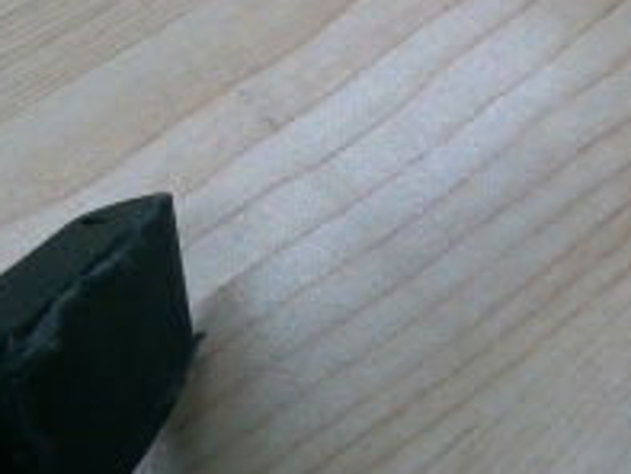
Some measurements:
Note to self: check how much farther the surface at x=450, y=46 is from the camera than the surface at x=603, y=270. A rough figure will do. Say it as you would aloud. Answer: two centimetres
Distance, the surface at x=603, y=270 to the surface at x=584, y=116? A rough figure will do. Say it as you would aloud. Answer: three centimetres
Who's farther from the camera here, the surface at x=450, y=417 or the surface at x=424, y=104? Answer: the surface at x=424, y=104
Estimate depth: the surface at x=542, y=196. A rough figure will do. Say it as you would aloud. Answer: ten centimetres
